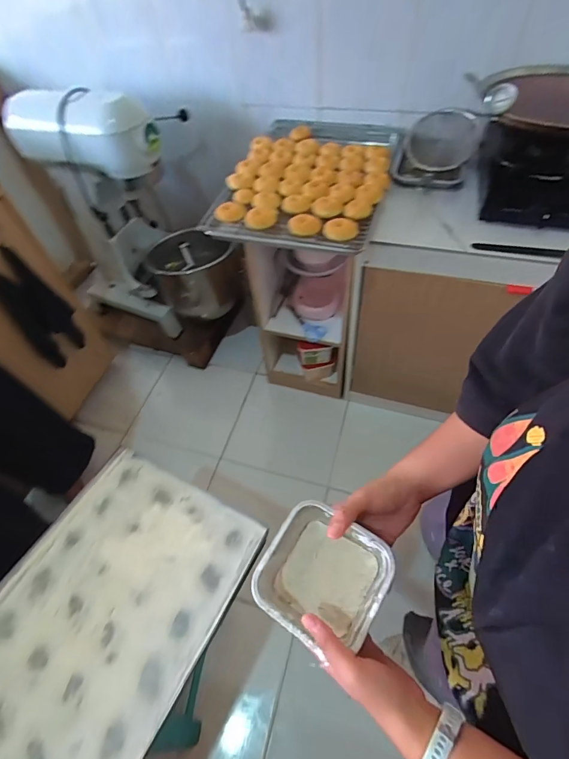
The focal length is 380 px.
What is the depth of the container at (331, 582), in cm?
40.9
